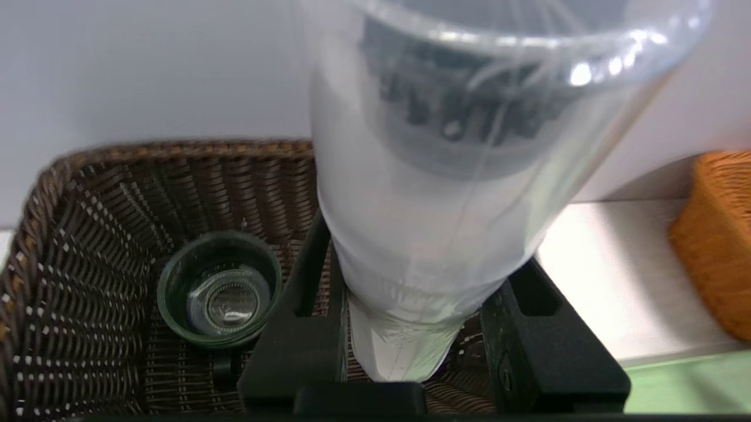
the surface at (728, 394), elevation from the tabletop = 0 cm
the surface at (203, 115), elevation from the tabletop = 14 cm
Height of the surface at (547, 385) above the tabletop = 23 cm
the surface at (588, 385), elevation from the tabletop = 23 cm
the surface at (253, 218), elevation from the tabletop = 5 cm
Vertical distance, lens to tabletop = 31 cm
